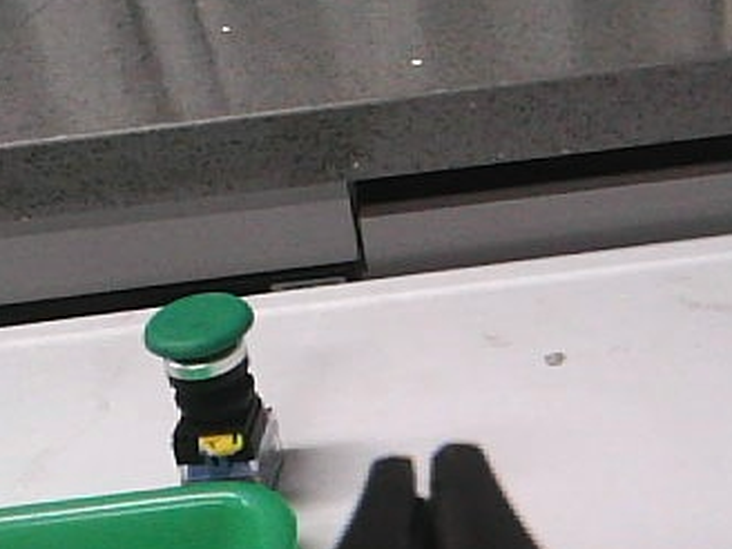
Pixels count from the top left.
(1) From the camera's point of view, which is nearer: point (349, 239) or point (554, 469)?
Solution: point (554, 469)
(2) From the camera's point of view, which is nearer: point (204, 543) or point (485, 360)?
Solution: point (204, 543)
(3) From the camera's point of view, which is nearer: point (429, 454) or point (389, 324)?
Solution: point (429, 454)
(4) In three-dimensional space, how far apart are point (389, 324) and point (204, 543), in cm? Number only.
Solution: 16.5
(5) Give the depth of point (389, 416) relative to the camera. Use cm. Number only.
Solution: 45.8
